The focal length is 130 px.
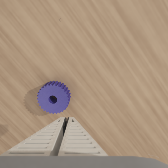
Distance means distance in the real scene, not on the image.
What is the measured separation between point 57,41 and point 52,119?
0.356 feet

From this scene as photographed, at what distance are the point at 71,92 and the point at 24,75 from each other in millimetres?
66

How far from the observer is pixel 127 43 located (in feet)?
0.512

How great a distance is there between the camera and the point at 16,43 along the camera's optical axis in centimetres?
16.1

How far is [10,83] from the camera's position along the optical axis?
17.6 centimetres

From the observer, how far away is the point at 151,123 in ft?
0.611

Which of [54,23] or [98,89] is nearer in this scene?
[54,23]

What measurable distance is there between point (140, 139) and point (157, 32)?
14.5 cm

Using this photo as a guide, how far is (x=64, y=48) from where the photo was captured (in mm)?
160

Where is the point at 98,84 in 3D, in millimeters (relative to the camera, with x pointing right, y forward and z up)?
(18, 172, -1)

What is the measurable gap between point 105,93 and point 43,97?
7.9cm

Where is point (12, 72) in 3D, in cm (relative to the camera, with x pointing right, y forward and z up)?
(-9.4, 17.2, 1.4)

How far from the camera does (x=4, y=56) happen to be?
16.6 centimetres

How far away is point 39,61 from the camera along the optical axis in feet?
0.544

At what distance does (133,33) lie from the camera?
0.153m
